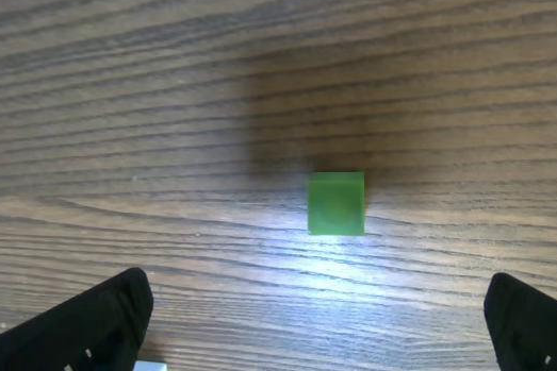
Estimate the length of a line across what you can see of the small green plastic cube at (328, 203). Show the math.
True span ~ 2.6 cm
Edges: (308, 203), (364, 203)
Apparent span = 364 - 308 = 56 px
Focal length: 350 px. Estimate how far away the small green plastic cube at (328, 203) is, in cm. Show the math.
Distance = focal length * true span / apparent span = 350 * 2.6 / 56 = 16.2 cm
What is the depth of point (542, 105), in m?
0.17
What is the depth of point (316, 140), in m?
0.18
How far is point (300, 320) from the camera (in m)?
0.20
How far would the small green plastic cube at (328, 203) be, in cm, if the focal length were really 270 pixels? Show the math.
Distance = focal length * true span / apparent span = 270 * 2.6 / 56 = 12.5 cm
